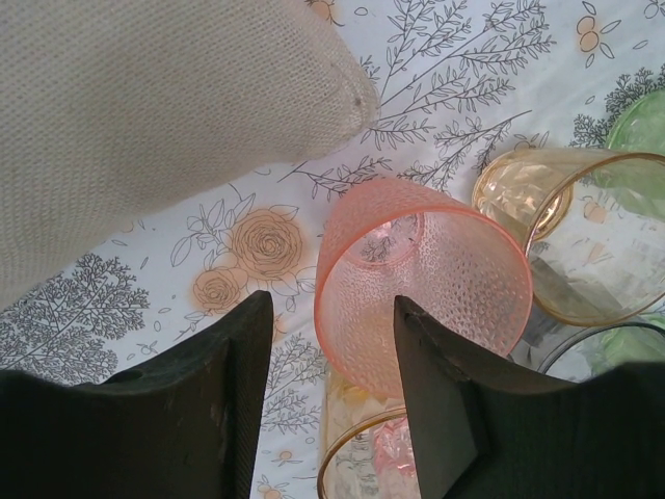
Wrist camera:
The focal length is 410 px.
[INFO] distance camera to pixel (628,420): 36 millimetres
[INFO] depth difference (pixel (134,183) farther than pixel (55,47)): 29 millimetres
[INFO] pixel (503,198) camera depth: 189 millimetres
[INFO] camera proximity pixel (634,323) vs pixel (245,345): pixel (245,345)
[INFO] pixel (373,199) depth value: 165 millimetres
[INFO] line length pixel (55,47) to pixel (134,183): 39 millimetres
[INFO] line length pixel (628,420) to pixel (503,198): 167 millimetres
